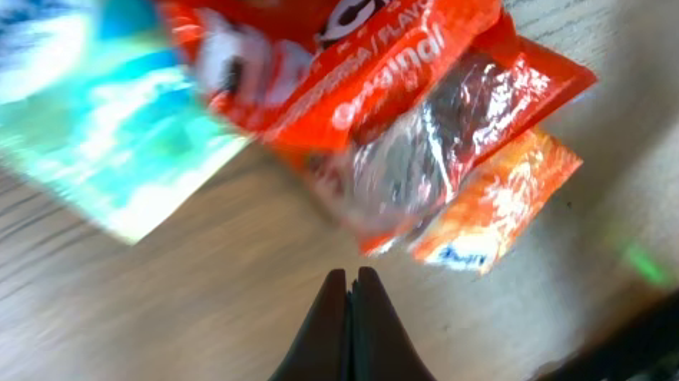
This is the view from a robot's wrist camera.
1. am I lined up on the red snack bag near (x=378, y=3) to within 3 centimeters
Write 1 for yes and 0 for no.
0
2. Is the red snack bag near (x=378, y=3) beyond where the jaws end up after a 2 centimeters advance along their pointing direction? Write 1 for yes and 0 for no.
1
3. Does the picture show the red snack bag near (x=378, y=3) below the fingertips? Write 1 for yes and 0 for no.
0
